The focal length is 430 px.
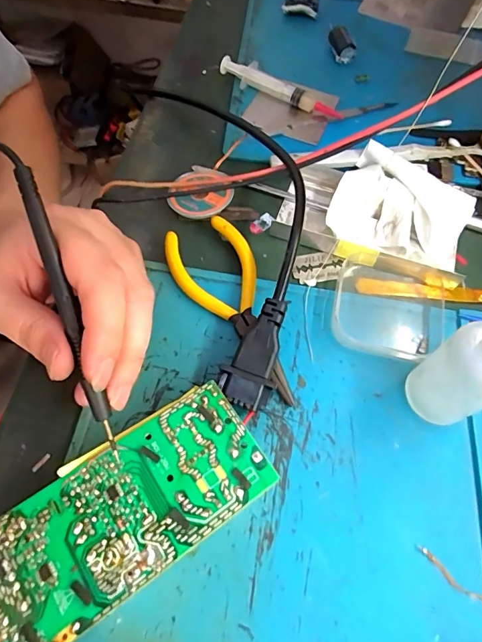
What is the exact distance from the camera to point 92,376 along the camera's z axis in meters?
0.176

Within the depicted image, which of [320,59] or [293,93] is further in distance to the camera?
[320,59]

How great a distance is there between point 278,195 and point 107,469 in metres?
0.216

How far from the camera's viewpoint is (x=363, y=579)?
204 mm

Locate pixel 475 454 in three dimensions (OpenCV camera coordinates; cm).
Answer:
(12.3, 6.9, 23.0)

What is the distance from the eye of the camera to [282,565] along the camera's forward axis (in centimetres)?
20.5

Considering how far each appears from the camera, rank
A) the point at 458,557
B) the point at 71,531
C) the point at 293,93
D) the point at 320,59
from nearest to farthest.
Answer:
the point at 71,531, the point at 458,557, the point at 293,93, the point at 320,59

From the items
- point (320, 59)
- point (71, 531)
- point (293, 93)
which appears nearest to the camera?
point (71, 531)

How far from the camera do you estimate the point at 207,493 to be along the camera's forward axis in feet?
0.639

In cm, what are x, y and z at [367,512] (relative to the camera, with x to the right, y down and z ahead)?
(6.2, 9.4, 21.6)

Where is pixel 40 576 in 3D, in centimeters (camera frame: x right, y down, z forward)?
(-8.1, 10.3, 17.6)

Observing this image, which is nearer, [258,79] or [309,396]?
[309,396]

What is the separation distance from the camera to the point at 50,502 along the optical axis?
18.8 centimetres

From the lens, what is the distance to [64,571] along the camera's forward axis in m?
0.178

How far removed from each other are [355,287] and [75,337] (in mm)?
176

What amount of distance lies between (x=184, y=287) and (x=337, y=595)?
6.93 inches

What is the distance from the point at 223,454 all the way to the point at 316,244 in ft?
0.518

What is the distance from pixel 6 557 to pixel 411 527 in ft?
0.600

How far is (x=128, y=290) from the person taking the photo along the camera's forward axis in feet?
0.618

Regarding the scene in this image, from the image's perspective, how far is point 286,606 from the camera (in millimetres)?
197

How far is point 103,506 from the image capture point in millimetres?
189

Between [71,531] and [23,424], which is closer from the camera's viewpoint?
[71,531]

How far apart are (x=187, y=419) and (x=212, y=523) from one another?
46mm
